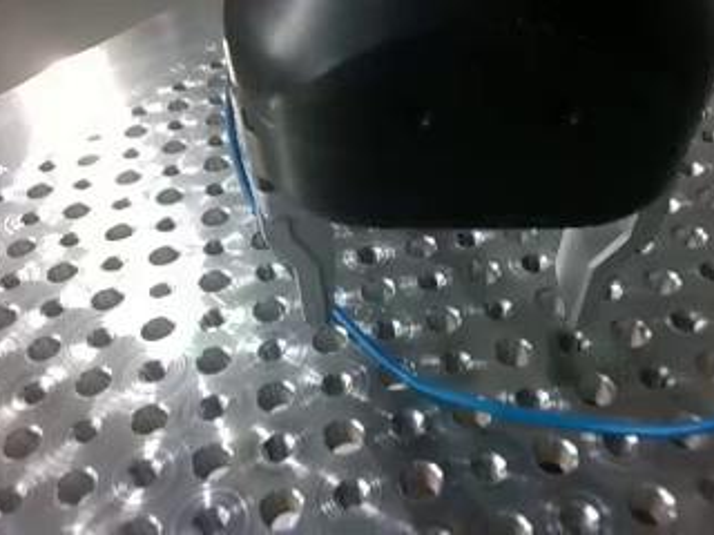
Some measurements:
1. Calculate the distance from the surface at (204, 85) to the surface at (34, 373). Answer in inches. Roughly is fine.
About 5in
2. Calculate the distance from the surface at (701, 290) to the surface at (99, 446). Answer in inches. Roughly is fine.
About 6in
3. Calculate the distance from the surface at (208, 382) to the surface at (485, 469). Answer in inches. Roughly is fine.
About 3in
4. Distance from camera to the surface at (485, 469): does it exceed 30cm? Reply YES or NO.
NO
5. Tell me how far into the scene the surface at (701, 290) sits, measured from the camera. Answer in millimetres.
About 165mm
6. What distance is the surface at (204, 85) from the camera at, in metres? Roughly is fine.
About 0.27m
